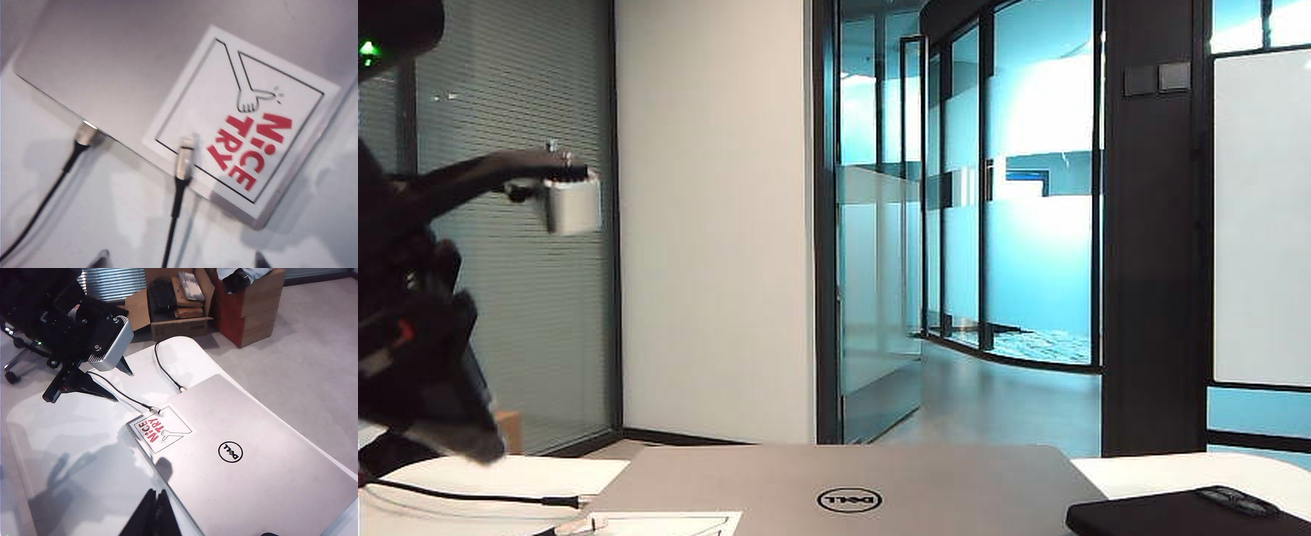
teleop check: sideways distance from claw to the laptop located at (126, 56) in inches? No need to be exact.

left by 2 in

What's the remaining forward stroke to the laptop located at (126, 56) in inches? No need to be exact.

about 6 in

